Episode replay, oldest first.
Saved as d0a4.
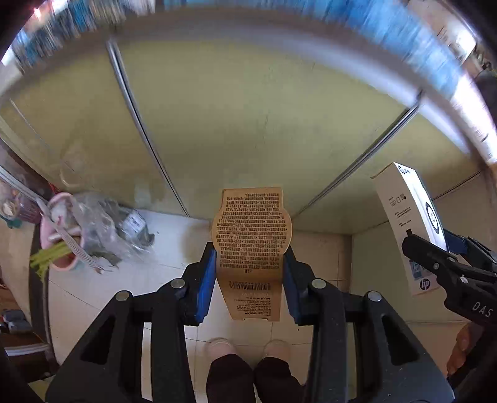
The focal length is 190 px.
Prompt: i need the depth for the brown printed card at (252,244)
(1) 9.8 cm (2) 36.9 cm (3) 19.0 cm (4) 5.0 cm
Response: 1

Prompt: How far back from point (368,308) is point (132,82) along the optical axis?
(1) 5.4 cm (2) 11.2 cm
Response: 2

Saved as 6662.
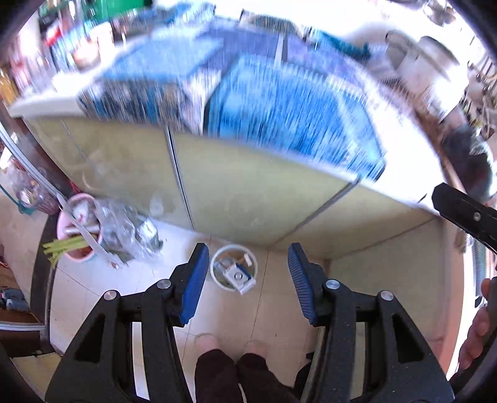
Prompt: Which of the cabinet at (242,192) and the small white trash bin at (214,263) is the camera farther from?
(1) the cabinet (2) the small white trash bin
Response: 2

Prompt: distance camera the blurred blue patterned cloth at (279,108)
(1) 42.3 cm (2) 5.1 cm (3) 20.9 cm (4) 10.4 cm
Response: 3

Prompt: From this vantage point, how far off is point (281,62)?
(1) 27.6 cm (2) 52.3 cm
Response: 1

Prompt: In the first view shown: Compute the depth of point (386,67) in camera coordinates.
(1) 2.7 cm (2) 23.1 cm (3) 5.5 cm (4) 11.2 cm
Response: 4

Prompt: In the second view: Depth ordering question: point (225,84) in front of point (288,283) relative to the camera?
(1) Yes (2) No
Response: 1

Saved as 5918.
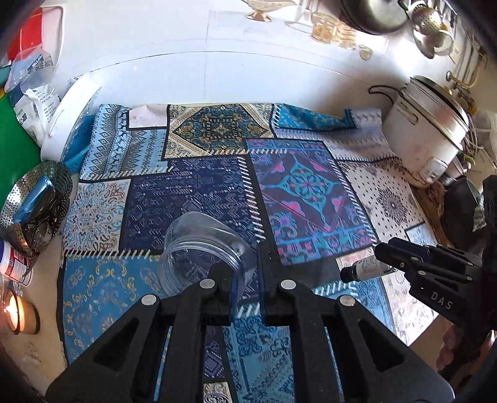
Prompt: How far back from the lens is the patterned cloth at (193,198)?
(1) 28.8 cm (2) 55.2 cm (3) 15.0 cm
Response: 1

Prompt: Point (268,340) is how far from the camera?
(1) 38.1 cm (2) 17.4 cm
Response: 2

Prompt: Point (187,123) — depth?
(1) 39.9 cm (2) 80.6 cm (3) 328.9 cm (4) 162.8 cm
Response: 1

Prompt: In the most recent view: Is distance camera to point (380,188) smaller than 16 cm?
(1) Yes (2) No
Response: 2

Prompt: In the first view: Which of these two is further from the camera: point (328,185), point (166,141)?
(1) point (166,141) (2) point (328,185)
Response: 2

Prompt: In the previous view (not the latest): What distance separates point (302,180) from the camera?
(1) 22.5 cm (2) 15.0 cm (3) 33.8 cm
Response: 3

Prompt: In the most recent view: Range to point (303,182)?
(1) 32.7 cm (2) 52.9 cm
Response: 1

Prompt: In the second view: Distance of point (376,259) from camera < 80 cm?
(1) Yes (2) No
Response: 1

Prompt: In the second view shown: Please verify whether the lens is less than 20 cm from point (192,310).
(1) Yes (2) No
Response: 1

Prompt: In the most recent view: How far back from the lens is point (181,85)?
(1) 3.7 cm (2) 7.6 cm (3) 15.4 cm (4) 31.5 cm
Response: 4

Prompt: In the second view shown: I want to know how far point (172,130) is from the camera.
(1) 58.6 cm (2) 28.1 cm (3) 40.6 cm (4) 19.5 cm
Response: 2

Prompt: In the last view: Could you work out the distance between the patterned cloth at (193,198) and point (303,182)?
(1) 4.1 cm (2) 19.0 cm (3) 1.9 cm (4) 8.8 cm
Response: 2

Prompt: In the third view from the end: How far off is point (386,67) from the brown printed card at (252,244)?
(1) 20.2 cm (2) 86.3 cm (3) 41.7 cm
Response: 1

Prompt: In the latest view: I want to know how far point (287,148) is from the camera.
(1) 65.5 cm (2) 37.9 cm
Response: 2

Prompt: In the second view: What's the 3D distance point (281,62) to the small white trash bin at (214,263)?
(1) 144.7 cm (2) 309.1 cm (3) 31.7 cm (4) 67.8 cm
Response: 4

